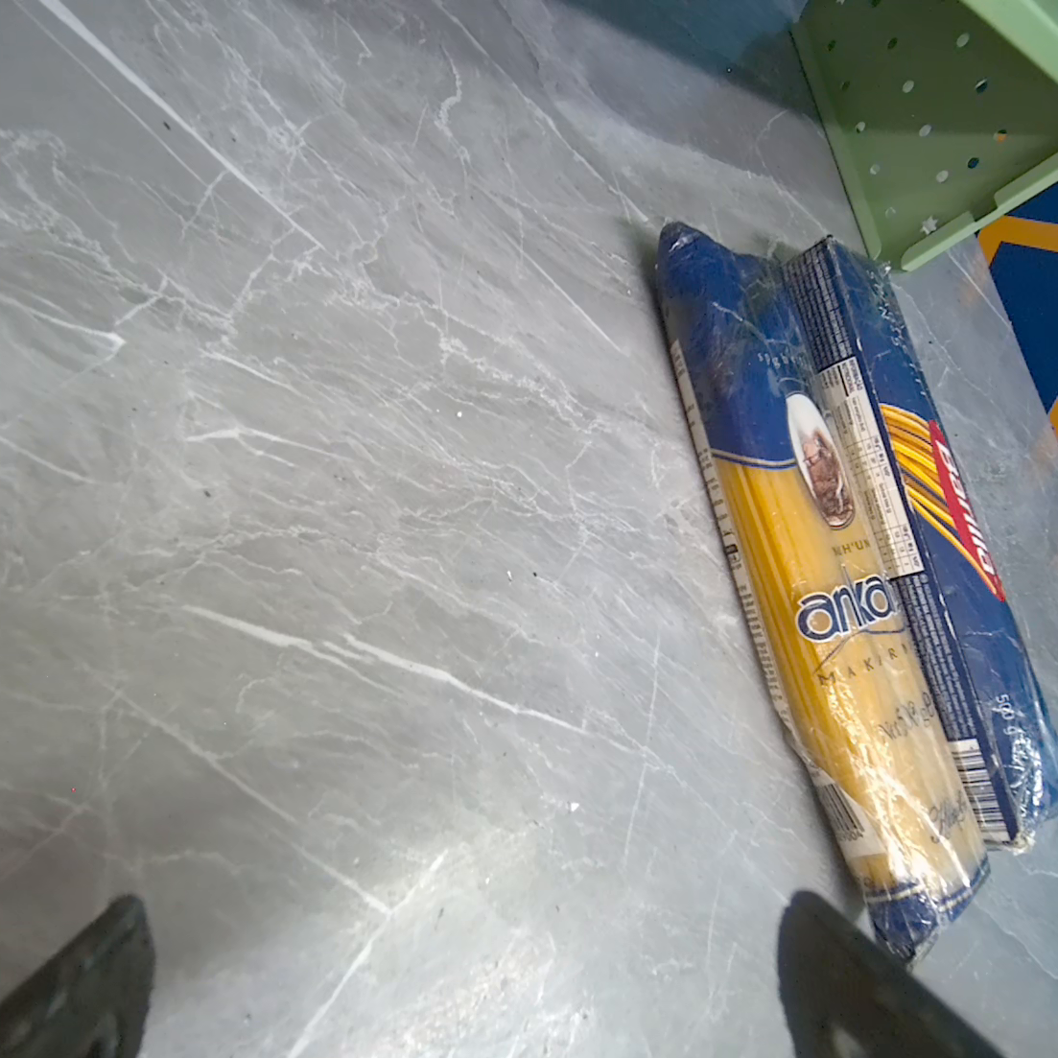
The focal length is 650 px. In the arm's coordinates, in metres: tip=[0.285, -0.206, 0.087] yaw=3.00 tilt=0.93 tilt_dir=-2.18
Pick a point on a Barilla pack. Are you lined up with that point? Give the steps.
Barilla pack: at (872, 397)
Spot straight below the gripper: (303, 885)
Gap right in the image ≈ 0.247 m
Gap up in the image ≈ 0.185 m
Image right, in the arm's axes = (cos(yaw), sin(yaw)) = (cos(3.00), sin(3.00)) = (-0.990, 0.141)
Image up, in the arm's axes = (-sin(yaw), cos(yaw)) = (-0.141, -0.990)
Move = gap right × image right + gap up × image up = 0.247 × (-0.990, 0.141) + 0.185 × (-0.141, -0.990) = (-0.271, -0.148) m
Target = tip + move = (0.285, -0.206) + (-0.271, -0.148) = (0.014, -0.354) m
Length of the move = √((-0.271)² + (-0.148)²) = 0.309 m
Lined up (within 0.02 m)? 0.309 ≥ 0.02, so no
